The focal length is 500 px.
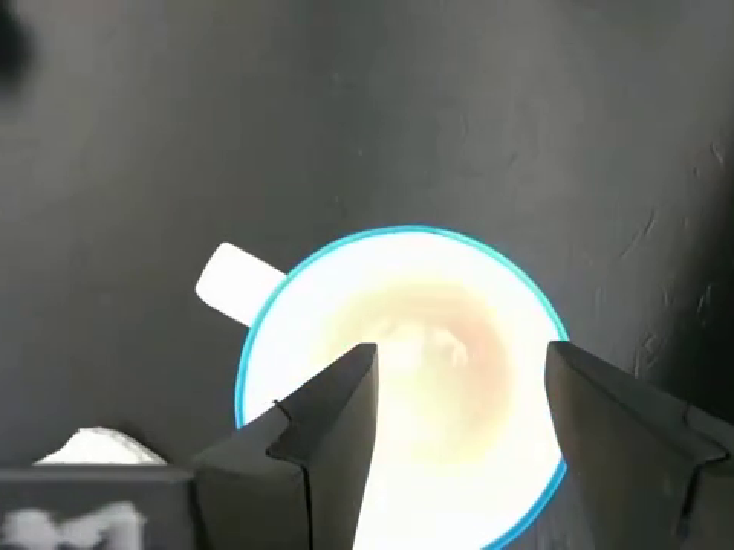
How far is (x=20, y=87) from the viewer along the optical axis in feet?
0.928

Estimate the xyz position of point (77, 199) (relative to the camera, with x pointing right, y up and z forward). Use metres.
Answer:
(-0.148, 0.039, 0.267)

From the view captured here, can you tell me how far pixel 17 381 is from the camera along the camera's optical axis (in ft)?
0.827

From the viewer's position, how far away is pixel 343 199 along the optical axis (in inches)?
9.79

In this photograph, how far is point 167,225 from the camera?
25.8cm

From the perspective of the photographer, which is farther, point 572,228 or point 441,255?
point 572,228

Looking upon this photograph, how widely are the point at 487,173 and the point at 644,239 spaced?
0.083 meters

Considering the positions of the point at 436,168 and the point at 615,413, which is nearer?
the point at 615,413

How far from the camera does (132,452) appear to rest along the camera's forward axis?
0.228 m

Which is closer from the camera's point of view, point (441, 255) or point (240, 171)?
point (441, 255)

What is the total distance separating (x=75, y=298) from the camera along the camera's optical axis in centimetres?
25.6

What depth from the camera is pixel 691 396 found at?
0.691 ft

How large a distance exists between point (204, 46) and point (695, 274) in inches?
10.97

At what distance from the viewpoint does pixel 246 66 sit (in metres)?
0.269

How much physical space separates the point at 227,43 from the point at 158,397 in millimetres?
188

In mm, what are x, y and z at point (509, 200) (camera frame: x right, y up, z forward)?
(71, 37, 238)

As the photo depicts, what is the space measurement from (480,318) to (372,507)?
0.176 ft
